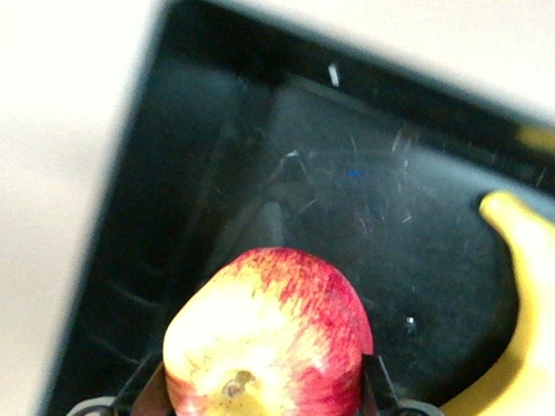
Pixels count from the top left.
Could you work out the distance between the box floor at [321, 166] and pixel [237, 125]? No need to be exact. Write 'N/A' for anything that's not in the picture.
approx. 2 in
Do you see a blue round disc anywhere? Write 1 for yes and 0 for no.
0
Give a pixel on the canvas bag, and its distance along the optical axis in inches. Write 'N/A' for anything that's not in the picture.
N/A
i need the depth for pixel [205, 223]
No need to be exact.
approx. 11 in
